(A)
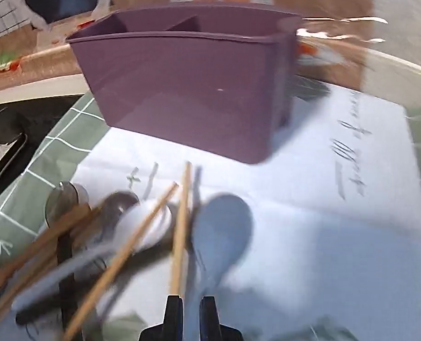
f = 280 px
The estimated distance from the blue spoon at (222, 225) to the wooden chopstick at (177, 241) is 0.03 m.
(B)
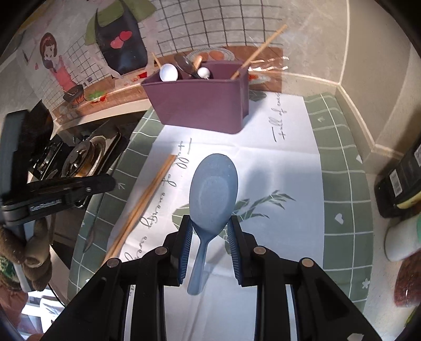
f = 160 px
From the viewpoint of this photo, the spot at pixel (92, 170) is 0.30 m away.
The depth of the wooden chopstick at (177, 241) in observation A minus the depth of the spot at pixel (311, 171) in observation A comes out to -0.04 m.
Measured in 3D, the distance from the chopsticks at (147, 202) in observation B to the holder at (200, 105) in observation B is 0.17 m.
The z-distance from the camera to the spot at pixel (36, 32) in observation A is 0.37 m.
